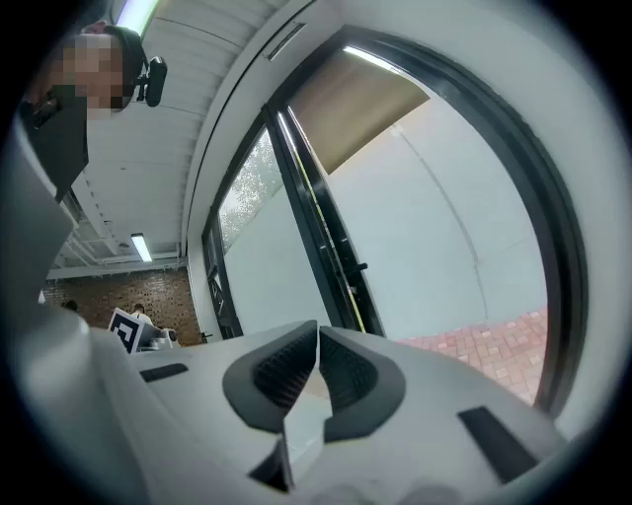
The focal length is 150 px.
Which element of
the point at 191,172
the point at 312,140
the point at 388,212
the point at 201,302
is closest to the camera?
the point at 388,212

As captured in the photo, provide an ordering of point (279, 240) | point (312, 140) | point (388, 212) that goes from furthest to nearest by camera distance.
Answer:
point (279, 240) > point (312, 140) > point (388, 212)

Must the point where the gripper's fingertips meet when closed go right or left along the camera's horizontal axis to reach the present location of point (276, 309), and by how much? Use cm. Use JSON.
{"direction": "left", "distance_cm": 30.0}

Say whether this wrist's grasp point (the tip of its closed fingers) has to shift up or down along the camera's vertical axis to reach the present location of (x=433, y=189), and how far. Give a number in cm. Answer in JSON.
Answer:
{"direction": "up", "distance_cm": 25.3}

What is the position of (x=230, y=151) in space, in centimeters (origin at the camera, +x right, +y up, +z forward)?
(-90.6, 103.6, 125.8)

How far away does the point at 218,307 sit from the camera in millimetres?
2078

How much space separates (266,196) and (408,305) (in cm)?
110.0

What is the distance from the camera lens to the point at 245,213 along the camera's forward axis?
128.3 centimetres

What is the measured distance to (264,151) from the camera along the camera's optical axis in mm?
1046

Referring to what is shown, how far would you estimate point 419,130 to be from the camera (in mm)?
389

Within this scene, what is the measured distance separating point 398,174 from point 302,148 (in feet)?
1.840

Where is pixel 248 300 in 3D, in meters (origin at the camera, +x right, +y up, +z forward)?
(-0.687, -0.510, 1.368)

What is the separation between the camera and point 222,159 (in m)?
1.308

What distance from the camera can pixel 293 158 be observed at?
2.426 feet

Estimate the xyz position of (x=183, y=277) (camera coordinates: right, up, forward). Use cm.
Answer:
(-328.7, -69.0, 288.1)

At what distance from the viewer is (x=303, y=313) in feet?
2.803

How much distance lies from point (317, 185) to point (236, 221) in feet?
3.676

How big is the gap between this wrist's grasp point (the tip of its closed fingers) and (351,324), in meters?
0.547

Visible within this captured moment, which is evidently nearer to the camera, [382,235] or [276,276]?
[382,235]

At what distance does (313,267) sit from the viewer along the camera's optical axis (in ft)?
2.163

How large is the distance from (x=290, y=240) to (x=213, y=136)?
4.358 feet

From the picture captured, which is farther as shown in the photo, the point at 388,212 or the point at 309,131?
the point at 309,131

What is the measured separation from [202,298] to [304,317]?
246.0cm

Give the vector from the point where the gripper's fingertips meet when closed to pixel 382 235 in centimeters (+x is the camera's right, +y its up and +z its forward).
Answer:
(25.7, 10.8, 42.7)

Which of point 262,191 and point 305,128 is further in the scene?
point 262,191

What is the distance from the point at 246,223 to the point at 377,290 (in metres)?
1.219

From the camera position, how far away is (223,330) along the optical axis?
2109 mm
